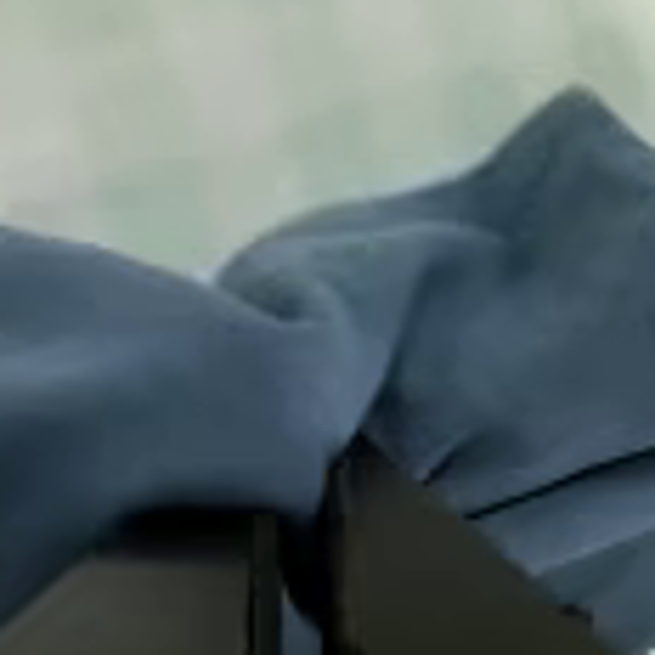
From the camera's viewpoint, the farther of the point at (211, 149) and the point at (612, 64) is the point at (612, 64).
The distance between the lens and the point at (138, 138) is 41.8 cm.
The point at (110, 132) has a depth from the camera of 41.3 cm.
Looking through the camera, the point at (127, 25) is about 41.9 cm away.
